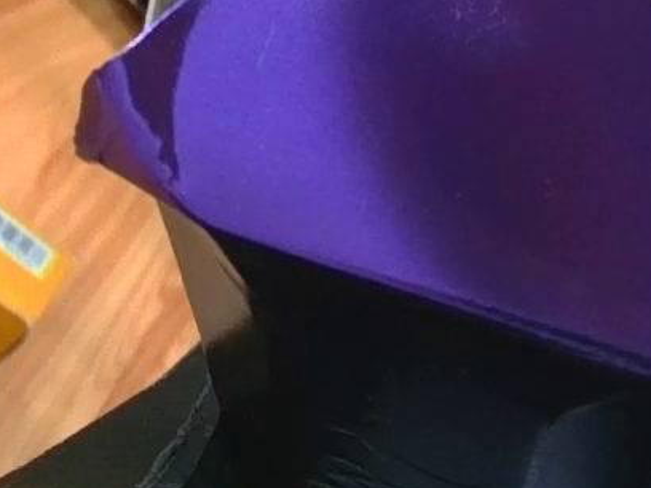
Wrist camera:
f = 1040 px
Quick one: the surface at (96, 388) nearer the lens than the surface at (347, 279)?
no
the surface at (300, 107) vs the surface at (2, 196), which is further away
the surface at (2, 196)
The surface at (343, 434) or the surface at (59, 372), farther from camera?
the surface at (59, 372)
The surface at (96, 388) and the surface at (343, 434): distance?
approximately 414 millimeters
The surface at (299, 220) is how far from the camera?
approximately 71 millimeters
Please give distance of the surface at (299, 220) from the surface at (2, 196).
approximately 467 millimeters
